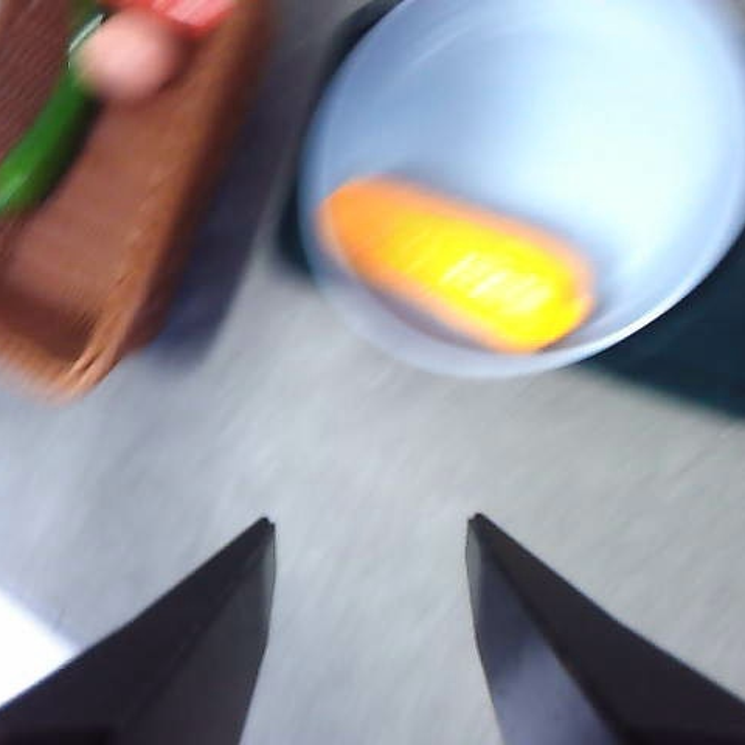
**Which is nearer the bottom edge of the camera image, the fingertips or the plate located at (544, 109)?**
the fingertips

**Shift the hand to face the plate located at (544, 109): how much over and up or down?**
right by 8.3 centimetres and up by 6.7 centimetres

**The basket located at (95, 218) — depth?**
45.2 centimetres

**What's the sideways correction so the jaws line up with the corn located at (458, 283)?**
right by 3.7 centimetres

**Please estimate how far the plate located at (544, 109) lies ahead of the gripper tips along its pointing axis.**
25.4 centimetres

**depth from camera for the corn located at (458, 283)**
29.8 centimetres

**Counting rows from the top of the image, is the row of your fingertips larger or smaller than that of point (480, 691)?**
smaller

